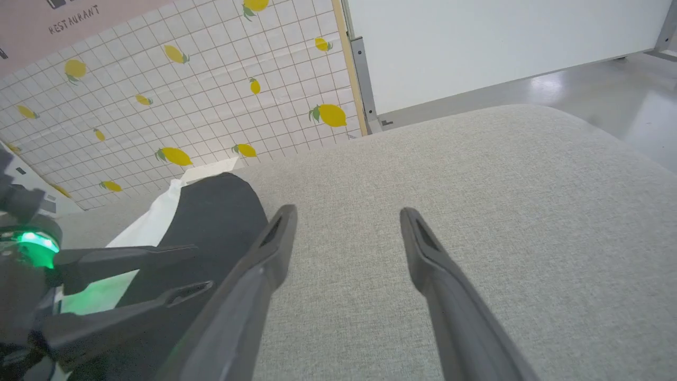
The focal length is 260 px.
> Tell me the distance between the white grid-patterned panel seen at 211,106 and the plain white wall seen at 476,42. Answer in a sentence.
It comes to 37.0 inches.
> Farther one, the spot at pixel 450,122 or the white grid-patterned panel seen at 211,106? Tell me briefly.
Looks like the white grid-patterned panel seen at 211,106.
> Camera-to-plain white wall seen at 476,42 range? Answer in a sentence.
The plain white wall seen at 476,42 sits about 35.9 inches away.
> Which is nearest the camera out of the spot at pixel 444,37 and the spot at pixel 616,359? Tell me briefly.
The spot at pixel 616,359, it seems.
> Is the spot at pixel 401,273 nearer than 5 inches to the camera or not? Write 1 for yes and 0 for no.
0
